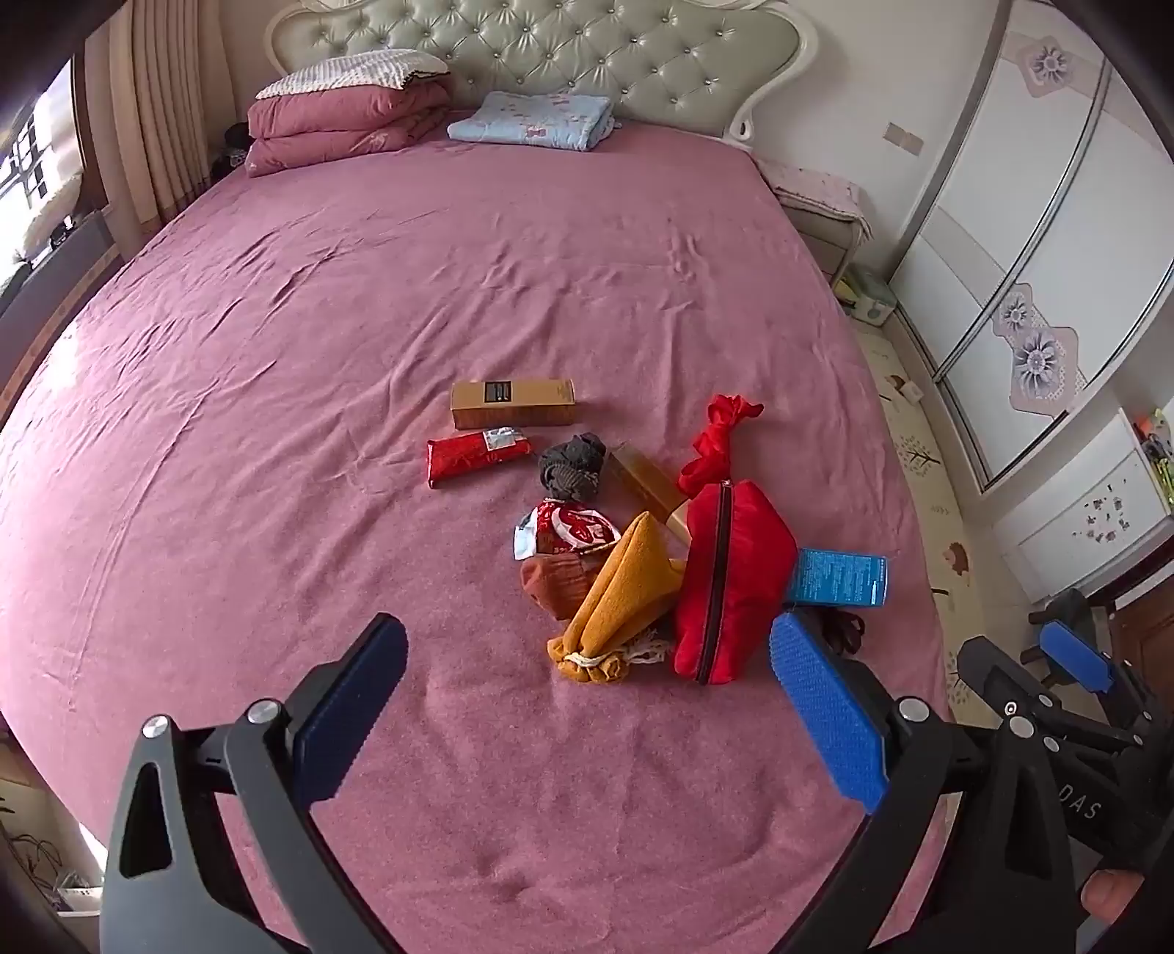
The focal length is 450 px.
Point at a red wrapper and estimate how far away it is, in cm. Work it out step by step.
Pixel: (477, 456)
Endpoints: (427, 465), (521, 434)
Size in pixels = sqrt((521 - 427)^2 + (465 - 434)^2) = 99 px
Actual size: about 9.8 cm
Depth = focal length * actual size / size in pixels = 450 * 9.8 / 99 = 44.5 cm
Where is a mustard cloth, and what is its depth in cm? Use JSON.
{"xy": [624, 602], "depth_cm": 30.1}
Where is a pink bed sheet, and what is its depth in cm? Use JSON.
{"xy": [441, 294], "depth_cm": 57.9}
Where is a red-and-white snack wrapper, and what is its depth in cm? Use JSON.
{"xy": [576, 528], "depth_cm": 38.2}
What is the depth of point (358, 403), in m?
0.462
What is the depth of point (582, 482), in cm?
39.6
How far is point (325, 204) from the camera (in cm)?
76.4
